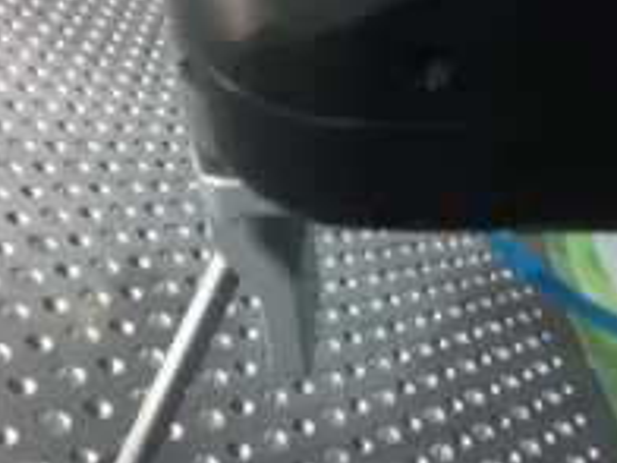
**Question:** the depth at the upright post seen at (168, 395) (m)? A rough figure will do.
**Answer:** Somewhere near 0.22 metres.

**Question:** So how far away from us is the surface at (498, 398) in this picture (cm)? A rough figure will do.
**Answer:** It's roughly 36 centimetres from the lens.

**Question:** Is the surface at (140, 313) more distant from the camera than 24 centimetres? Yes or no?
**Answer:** yes

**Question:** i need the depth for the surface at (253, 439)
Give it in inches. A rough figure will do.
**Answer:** That's 11 inches.

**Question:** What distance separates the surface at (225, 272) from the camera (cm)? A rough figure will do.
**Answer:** Somewhere near 21 centimetres.

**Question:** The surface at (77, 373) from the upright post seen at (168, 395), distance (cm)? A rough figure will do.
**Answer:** 6 centimetres

